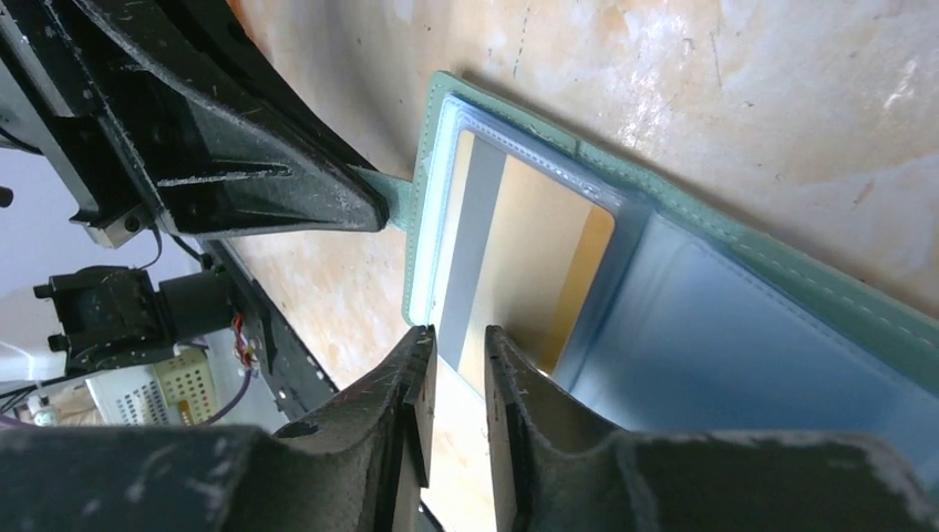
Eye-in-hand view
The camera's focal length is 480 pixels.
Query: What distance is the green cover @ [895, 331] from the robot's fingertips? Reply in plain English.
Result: About 4.1 in straight-line.
